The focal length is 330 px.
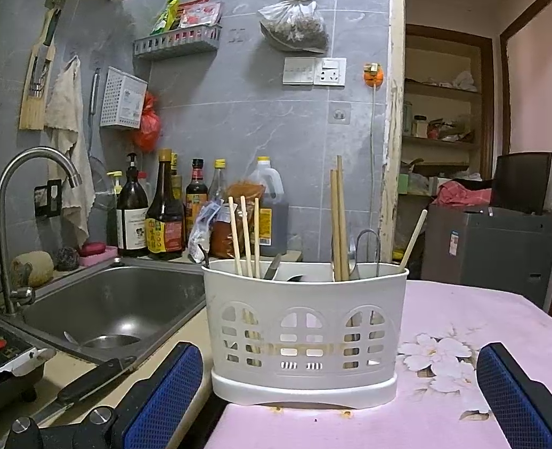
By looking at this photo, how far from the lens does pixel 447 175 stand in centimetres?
193.2

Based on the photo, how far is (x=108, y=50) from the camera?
0.74 meters

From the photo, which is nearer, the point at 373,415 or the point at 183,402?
the point at 183,402

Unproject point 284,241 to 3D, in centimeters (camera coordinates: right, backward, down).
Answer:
(2.3, -86.4, 4.6)

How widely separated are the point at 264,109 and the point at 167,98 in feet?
1.10

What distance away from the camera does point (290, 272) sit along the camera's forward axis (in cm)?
33.3

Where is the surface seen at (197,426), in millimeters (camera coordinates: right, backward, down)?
(-82, -260, 184)

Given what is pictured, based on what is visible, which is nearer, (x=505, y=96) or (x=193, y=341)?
(x=193, y=341)

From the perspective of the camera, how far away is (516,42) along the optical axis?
1392mm

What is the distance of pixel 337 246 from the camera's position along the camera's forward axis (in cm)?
32.2

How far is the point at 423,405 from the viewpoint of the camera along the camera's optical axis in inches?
10.07

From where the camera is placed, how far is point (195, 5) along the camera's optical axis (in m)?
0.84

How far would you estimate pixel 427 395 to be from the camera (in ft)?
0.88

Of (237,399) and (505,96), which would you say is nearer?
(237,399)

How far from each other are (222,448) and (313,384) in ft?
0.33

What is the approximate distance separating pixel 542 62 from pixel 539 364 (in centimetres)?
168.7

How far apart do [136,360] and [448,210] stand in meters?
1.37
